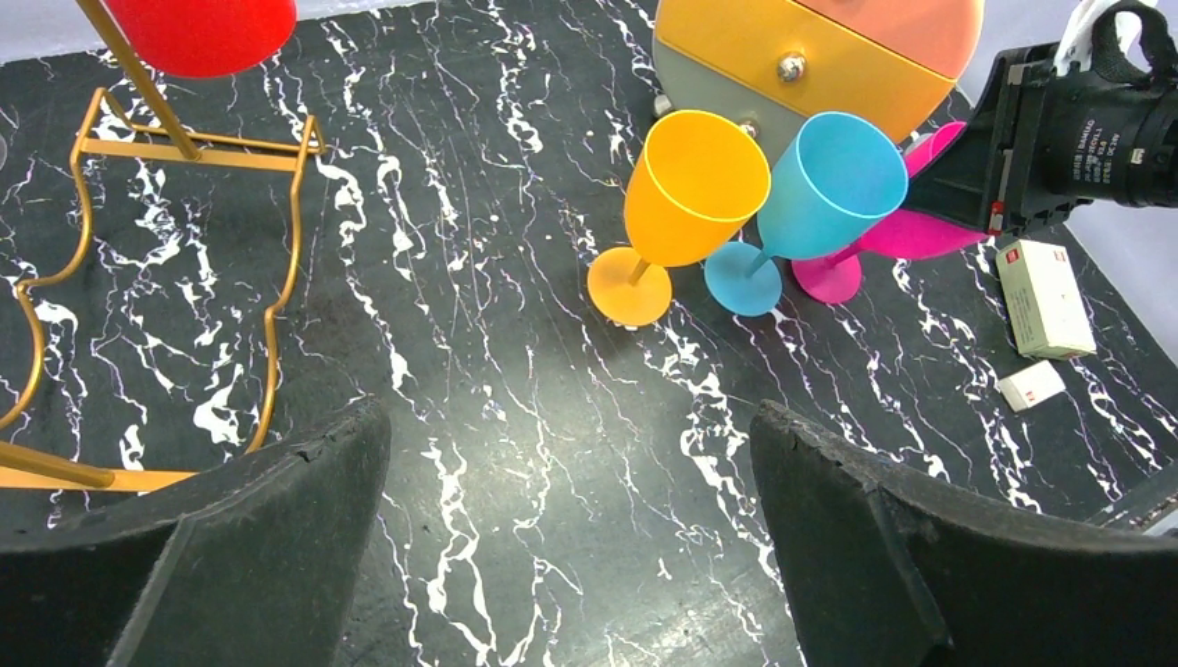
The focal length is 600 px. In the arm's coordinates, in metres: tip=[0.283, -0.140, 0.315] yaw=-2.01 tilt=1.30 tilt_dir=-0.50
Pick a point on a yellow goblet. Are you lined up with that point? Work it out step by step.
Yellow goblet: pixel (698, 191)
Going straight down, the gripper lands at: (482, 533)
Error right in the image: about 0.130 m
Error up in the image: about 0.226 m
Image right, in the arm's axes = (cos(yaw), sin(yaw)) = (cos(-2.01), sin(-2.01)) = (-0.425, -0.905)
Image up, in the arm's axes = (-sin(yaw), cos(yaw)) = (0.905, -0.425)
Move = error right * image right + error up * image up = 0.130 * (-0.425, -0.905) + 0.226 * (0.905, -0.425) = (0.149, -0.214) m
New position = tip + move = (0.283, -0.140) + (0.149, -0.214) = (0.432, -0.354) m
Distance to move = sqrt(0.149^2 + (-0.214)^2) = 0.261 m
Lined up (within 0.02 m)? 0.261 >= 0.02, so no
